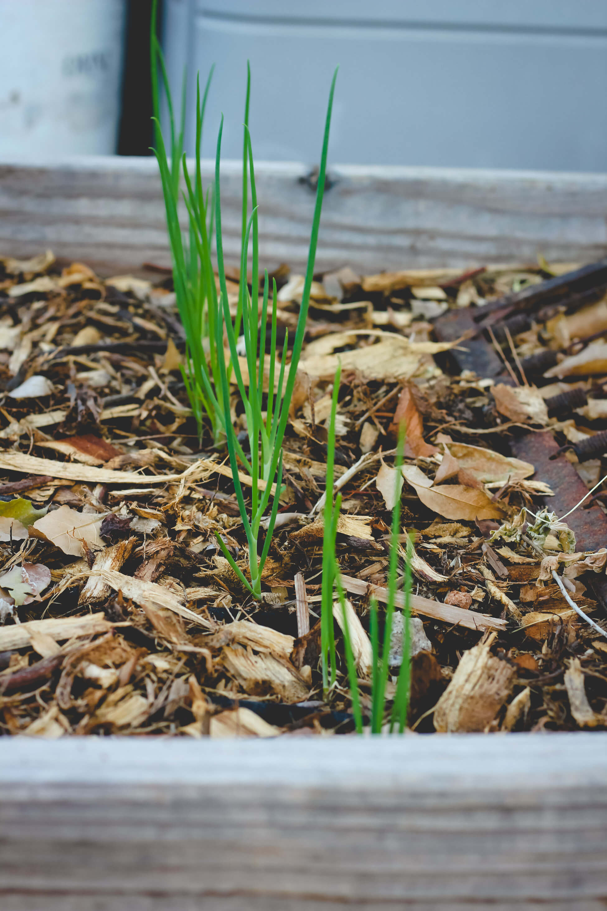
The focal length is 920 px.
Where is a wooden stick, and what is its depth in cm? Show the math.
Location: (427, 607)
Edges: (341, 581), (503, 628)
Size in pixels = √((503 - 341)² + (628 - 581)²) = 169 px
Physical size ≈ 7.5 cm
Distance = focal length · physical size / size in pixels = 920 · 7.5 / 169 = 40.8 cm
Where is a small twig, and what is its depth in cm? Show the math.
Location: (350, 476)
Edges: (309, 511), (395, 449)
Size in pixels = √((395 - 309)² + (511 - 449)²) = 106 px
Physical size ≈ 5.6 cm
Distance = focal length · physical size / size in pixels = 920 · 5.6 / 106 = 48.6 cm
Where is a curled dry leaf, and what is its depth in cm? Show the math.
Location: (451, 497)
Edges: (402, 472), (501, 517)
Size in pixels = √((501 - 402)² + (517 - 472)²) = 109 px
Physical size ≈ 5.5 cm
Distance = focal length · physical size / size in pixels = 920 · 5.5 / 109 = 46.4 cm
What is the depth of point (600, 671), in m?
0.384
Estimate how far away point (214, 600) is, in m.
0.418
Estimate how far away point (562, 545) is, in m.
0.443
